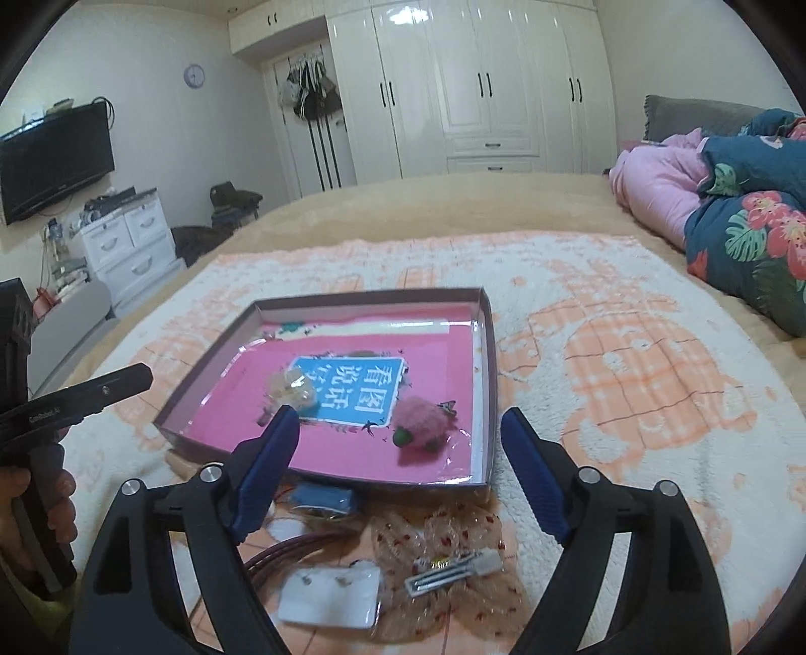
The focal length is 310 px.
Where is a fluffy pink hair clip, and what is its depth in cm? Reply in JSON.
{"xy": [420, 428], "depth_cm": 20.2}
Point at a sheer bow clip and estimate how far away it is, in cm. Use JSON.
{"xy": [443, 564], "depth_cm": 11.9}
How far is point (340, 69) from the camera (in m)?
1.874
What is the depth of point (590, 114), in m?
1.748
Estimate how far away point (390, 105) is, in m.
2.049
